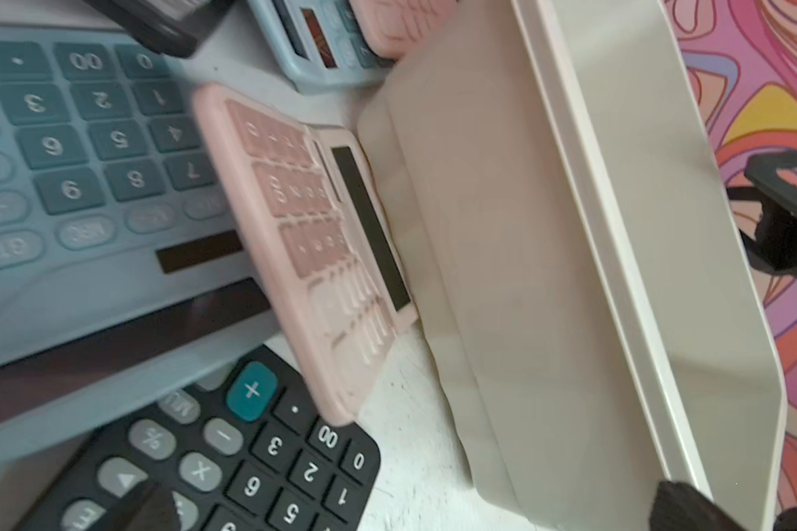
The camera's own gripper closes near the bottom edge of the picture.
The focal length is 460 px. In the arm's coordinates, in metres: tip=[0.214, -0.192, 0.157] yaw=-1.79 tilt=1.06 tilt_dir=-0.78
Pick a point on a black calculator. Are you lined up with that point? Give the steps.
Black calculator: at (270, 477)
Going straight down, the gripper lands at: (222, 475)
Offset right in the image ≈ 0.021 m
Offset up in the image ≈ -0.002 m
Image right, in the arm's axes = (cos(yaw), sin(yaw)) = (cos(-1.79), sin(-1.79)) = (-0.217, -0.976)
Image up, in the arm's axes = (-sin(yaw), cos(yaw)) = (0.976, -0.217)
Move = offset right × image right + offset up × image up = 0.021 × (-0.217, -0.976) + (-0.002) × (0.976, -0.217) = (-0.007, -0.020) m
Goal = tip + move = (0.214, -0.192) + (-0.007, -0.020) = (0.207, -0.212) m
Length of the move = √((-0.007)² + (-0.020)²) = 0.021 m
Lined up (within 0.02 m)? 0.021 ≥ 0.02, so no
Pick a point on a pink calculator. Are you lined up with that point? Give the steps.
Pink calculator: at (293, 169)
Going straight down, the gripper lands at: (222, 475)
Offset right in the image ≈ -0.005 m (measured parallel to the ground, though from here the point appears right of the landing spot)
Offset up in the image ≈ 0.109 m
Image right, in the arm's axes = (cos(yaw), sin(yaw)) = (cos(-1.79), sin(-1.79)) = (-0.217, -0.976)
Image up, in the arm's axes = (-sin(yaw), cos(yaw)) = (0.976, -0.217)
Move = offset right × image right + offset up × image up = -0.005 × (-0.217, -0.976) + 0.109 × (0.976, -0.217) = (0.107, -0.019) m
Goal = tip + move = (0.214, -0.192) + (0.107, -0.019) = (0.321, -0.211) m
Length of the move = √(0.107² + (-0.019)²) = 0.109 m
Lined up (within 0.02 m)? 0.109 ≥ 0.02, so no
